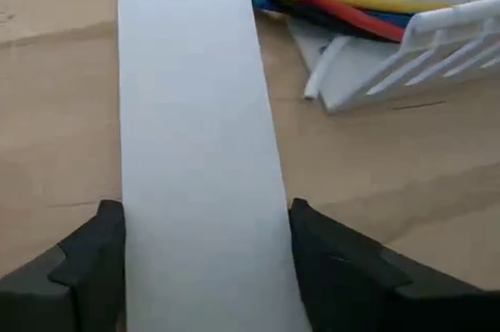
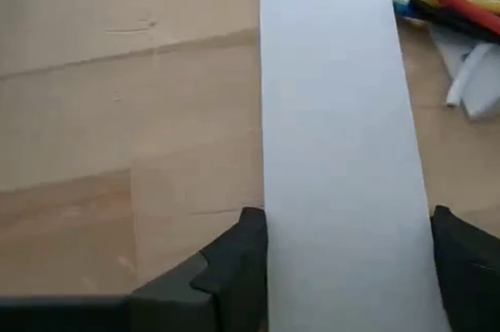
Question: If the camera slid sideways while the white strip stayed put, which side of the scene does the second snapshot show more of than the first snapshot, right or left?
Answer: left

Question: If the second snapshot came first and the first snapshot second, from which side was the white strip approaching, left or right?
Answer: right

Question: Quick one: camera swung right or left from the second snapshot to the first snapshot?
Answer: right

